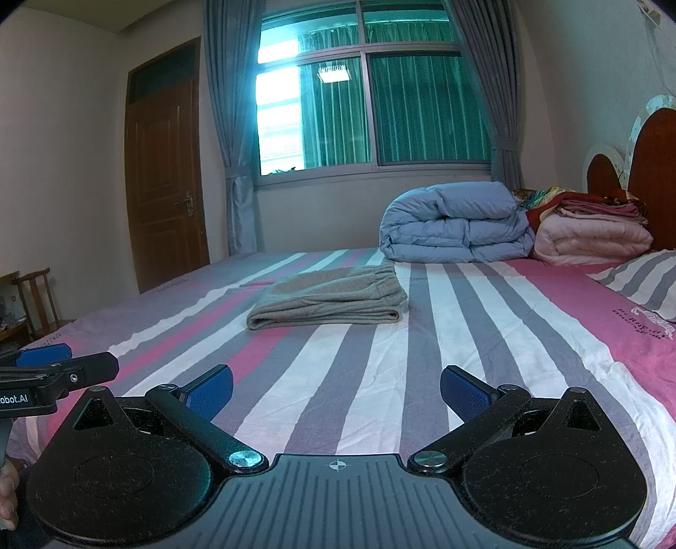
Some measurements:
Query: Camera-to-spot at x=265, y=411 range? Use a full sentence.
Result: From the lens, the spot at x=265, y=411 is about 0.30 m away.
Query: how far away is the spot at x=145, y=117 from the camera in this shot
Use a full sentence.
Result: In this image, the depth of the spot at x=145, y=117 is roughly 1.82 m.
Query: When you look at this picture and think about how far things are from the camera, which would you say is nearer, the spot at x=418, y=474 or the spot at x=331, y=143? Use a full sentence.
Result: Comparing the spot at x=418, y=474 and the spot at x=331, y=143, the smaller distance from the camera belongs to the spot at x=418, y=474.
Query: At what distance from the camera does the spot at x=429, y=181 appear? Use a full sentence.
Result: From the viewpoint of this photo, the spot at x=429, y=181 is 1.77 m away.
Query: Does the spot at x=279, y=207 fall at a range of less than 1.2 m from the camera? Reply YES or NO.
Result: NO
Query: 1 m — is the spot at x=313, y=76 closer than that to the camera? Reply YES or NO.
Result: NO
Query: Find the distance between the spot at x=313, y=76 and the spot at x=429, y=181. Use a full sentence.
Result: A straight line from the spot at x=313, y=76 to the spot at x=429, y=181 would be 1.06 m long.
